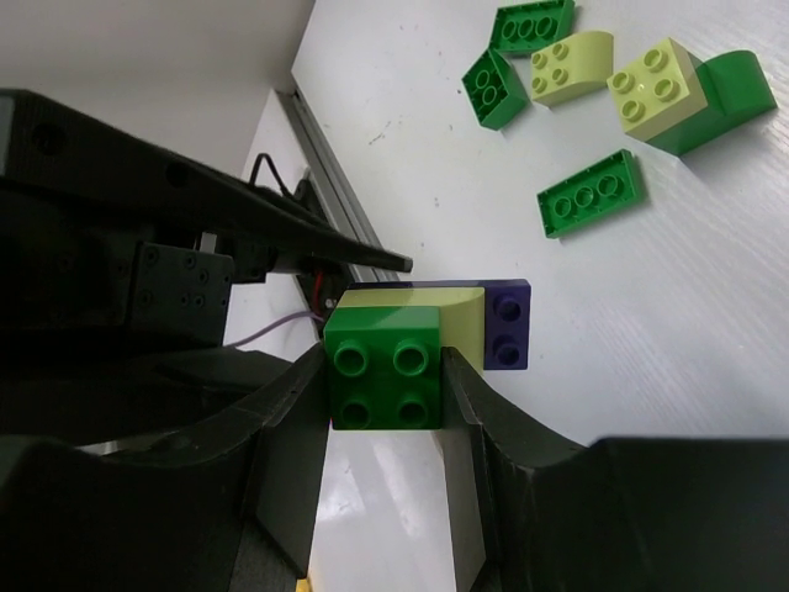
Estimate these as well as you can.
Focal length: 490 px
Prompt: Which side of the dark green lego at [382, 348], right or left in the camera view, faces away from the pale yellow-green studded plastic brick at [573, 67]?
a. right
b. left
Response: b. left

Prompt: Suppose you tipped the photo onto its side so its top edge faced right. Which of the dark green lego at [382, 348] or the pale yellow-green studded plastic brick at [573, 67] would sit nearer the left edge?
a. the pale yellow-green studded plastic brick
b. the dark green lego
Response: b. the dark green lego

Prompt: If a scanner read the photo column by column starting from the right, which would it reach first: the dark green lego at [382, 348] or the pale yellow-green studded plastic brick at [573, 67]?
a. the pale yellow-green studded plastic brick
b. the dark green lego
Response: a. the pale yellow-green studded plastic brick

